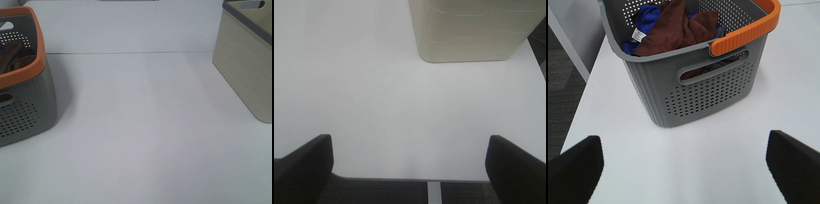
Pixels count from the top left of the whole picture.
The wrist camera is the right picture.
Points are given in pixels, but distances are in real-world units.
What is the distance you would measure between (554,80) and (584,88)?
0.957 ft

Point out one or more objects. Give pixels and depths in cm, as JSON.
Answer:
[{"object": "grey perforated basket", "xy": [709, 93], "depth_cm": 37.6}, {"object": "small white tag", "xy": [638, 35], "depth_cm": 56.1}, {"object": "white worktop", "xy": [687, 144], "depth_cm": 39.7}, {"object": "towel", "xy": [671, 30], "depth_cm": 50.1}, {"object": "blue cloth", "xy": [647, 14], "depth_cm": 57.0}]

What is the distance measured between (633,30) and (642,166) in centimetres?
39.4

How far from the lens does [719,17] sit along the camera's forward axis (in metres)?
0.518

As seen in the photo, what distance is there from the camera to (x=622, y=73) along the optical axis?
0.545m

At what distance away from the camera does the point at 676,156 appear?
384 mm

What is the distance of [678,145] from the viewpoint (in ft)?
1.304

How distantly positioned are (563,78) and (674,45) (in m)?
1.476

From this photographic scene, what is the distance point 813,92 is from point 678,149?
1.017ft

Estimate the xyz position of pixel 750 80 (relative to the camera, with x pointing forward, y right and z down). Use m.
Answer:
(0.412, 0.133, -0.023)

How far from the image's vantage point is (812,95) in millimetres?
445

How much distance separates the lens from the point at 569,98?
150.2 centimetres

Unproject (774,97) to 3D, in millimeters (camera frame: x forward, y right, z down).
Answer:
(450, 195, 9)

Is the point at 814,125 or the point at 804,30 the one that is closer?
the point at 814,125

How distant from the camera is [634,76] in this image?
31.0cm

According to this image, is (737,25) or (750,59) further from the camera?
(737,25)

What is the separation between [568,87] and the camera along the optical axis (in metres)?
1.574

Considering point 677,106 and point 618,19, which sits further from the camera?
point 618,19
